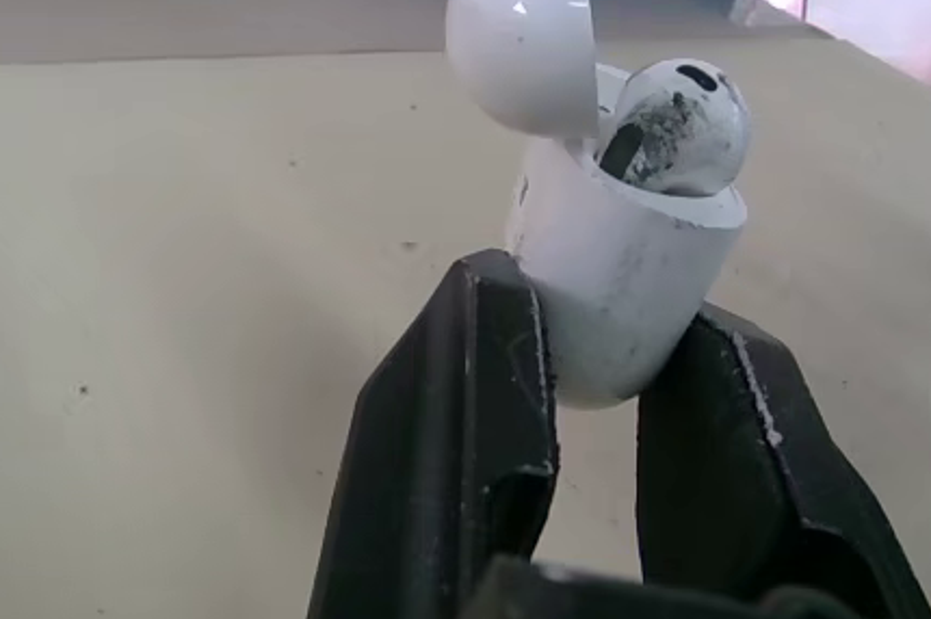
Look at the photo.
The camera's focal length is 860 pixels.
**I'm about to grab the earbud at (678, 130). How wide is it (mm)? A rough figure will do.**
roughly 12 millimeters

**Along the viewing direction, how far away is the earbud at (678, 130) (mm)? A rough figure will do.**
roughly 73 millimeters

